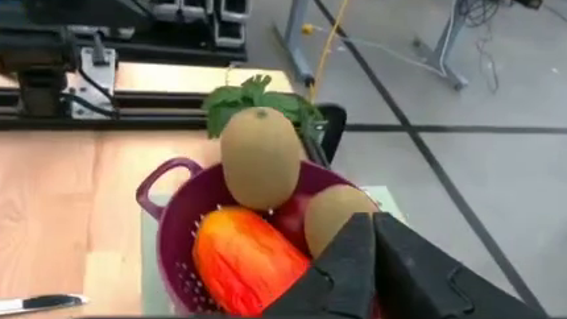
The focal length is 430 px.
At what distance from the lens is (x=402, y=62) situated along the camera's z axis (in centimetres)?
305.0

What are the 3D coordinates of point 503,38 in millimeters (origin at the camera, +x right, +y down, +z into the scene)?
(2109, -1160, 3886)

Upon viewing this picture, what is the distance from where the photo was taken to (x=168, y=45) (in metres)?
2.226

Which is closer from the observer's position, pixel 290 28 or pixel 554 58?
pixel 290 28

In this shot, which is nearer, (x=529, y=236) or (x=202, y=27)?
(x=529, y=236)

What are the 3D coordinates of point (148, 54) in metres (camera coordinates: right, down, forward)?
(-0.639, -0.502, 2.113)

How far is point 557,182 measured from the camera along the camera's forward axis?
2.278m

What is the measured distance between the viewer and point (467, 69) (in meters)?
3.206

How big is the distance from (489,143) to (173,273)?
8.456ft

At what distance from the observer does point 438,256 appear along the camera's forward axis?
7.5 centimetres

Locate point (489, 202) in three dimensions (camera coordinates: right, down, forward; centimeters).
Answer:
(103.1, 21.4, 203.5)

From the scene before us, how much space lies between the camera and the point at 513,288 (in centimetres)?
164.5

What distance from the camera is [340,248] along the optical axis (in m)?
0.083

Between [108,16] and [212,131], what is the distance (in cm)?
27.3

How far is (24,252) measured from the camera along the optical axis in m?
0.471

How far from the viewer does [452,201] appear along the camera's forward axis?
1989 mm

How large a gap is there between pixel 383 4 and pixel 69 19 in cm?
396.2

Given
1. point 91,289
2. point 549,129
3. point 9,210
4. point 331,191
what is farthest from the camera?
point 549,129

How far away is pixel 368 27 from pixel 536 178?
1.810 meters

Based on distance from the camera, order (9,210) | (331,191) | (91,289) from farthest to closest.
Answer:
(9,210), (91,289), (331,191)

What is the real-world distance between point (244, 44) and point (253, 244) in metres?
2.212

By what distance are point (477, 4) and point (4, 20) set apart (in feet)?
10.118

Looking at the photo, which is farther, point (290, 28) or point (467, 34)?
point (467, 34)
